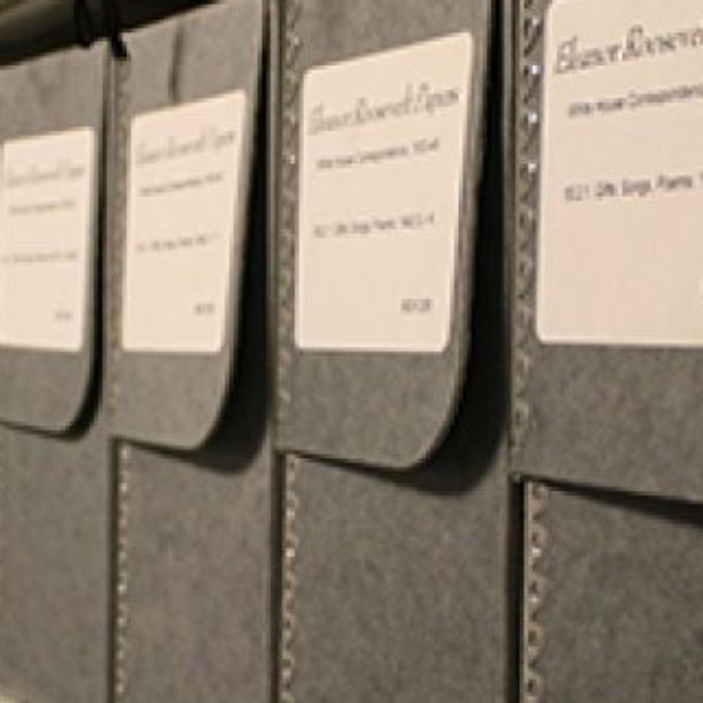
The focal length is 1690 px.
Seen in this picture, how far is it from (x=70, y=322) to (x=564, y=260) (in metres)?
0.43

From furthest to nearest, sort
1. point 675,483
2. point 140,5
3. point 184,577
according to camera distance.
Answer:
point 140,5, point 184,577, point 675,483

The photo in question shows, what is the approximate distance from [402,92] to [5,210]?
0.43 m

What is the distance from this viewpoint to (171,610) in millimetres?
868

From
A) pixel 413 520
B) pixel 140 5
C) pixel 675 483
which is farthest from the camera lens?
pixel 140 5

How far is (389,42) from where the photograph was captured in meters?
0.70

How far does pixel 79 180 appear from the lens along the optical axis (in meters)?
0.95

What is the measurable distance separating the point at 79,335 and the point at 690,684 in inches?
19.1

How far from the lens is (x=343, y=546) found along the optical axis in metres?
0.73

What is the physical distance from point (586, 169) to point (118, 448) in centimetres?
40

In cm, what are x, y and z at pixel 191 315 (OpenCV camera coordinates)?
(-8, -2, 83)

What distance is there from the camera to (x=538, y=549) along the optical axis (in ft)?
2.04

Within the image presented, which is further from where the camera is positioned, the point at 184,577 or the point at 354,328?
the point at 184,577

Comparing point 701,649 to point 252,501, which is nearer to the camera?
point 701,649

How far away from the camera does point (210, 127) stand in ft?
2.69

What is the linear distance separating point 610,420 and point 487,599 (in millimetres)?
103

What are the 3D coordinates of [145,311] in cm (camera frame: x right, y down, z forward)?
(-11, -2, 88)

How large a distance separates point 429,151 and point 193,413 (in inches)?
8.6

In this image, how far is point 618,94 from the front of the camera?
22.8 inches

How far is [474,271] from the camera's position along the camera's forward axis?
25.5 inches

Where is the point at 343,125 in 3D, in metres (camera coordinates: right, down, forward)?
(0.00, -0.10, 0.72)

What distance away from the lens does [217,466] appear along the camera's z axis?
82 cm

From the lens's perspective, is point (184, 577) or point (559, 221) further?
point (184, 577)
